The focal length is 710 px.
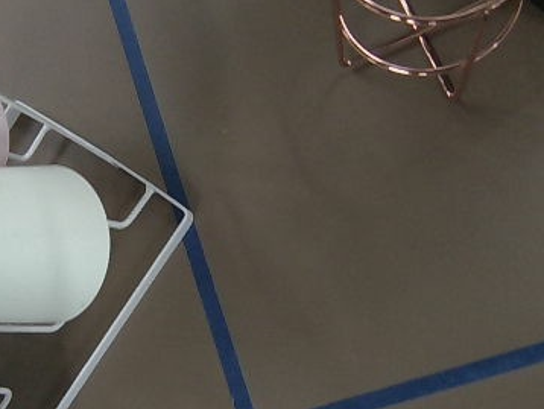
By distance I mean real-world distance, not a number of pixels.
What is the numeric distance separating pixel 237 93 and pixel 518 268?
17.8 centimetres

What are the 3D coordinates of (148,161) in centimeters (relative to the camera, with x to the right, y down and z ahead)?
(-7.2, -2.5, 41.1)

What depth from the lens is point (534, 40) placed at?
1.289 feet

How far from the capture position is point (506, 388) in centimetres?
36.5

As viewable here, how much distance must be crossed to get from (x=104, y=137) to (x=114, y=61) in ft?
0.15

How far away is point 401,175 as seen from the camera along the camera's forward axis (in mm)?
390

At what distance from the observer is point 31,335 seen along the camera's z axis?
0.40 meters

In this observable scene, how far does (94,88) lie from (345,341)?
20.9 centimetres

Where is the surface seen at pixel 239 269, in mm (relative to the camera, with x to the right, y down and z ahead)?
(-18, 36, 393)

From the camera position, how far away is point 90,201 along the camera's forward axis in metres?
0.31

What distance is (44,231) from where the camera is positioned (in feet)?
0.93

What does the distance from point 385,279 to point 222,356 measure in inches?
3.85

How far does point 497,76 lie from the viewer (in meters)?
0.39

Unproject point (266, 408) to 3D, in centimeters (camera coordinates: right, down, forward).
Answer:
(-0.3, 11.0, 37.9)

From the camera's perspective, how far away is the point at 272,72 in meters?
0.41

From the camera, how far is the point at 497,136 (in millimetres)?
387

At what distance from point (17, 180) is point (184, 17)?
175 mm

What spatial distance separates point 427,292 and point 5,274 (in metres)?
0.22
